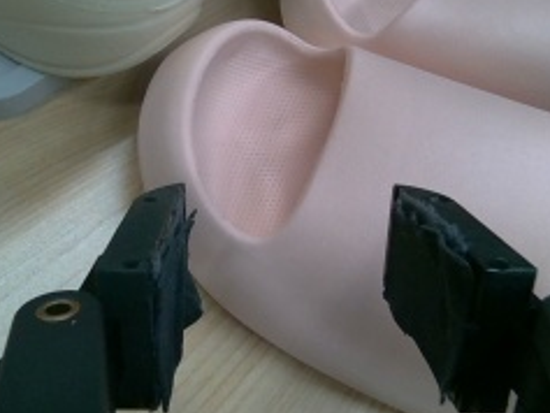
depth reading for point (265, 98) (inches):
7.5
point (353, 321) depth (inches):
6.0
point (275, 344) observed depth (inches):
6.8
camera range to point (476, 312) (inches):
3.0
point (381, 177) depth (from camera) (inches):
6.0
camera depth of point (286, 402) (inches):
6.8
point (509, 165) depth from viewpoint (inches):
5.9
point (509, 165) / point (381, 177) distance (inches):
1.4
